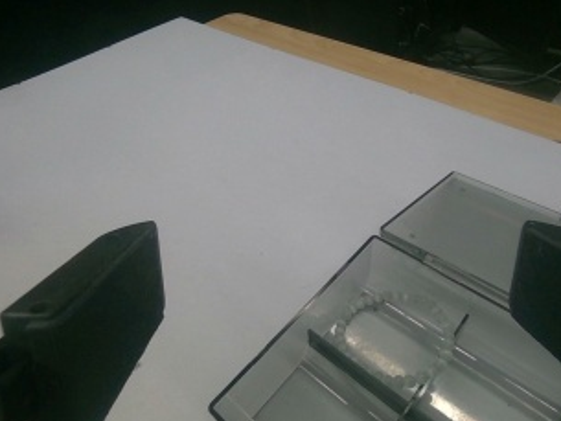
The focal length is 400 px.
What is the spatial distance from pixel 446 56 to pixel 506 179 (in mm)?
1981

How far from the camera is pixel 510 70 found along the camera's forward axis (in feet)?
6.08

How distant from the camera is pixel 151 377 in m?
0.22

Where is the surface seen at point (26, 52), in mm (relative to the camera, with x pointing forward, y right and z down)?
(619, -386, -241)

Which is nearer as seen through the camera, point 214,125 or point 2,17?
point 214,125

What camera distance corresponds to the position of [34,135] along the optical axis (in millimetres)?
418

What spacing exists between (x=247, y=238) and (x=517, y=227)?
0.624 ft

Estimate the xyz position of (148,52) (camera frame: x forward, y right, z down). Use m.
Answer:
(0.547, -0.179, -0.214)

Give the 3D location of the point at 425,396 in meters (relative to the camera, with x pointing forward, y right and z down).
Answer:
(0.201, 0.075, 0.095)

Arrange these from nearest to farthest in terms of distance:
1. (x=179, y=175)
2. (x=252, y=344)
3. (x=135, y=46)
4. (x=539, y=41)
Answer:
1. (x=252, y=344)
2. (x=179, y=175)
3. (x=135, y=46)
4. (x=539, y=41)

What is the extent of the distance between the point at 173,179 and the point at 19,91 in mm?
293

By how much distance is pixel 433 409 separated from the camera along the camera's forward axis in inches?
7.71

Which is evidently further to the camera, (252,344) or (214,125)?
(214,125)

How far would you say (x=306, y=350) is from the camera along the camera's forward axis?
0.21 m

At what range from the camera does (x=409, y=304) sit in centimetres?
23.1

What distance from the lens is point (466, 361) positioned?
212 mm

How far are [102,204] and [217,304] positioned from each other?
14.7 cm

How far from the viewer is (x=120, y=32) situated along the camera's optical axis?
29.58 inches

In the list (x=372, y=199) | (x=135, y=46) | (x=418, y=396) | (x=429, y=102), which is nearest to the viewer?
(x=418, y=396)

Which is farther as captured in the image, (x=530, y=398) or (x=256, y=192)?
(x=256, y=192)

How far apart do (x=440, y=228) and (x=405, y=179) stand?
2.26 inches

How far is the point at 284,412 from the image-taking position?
0.659 feet
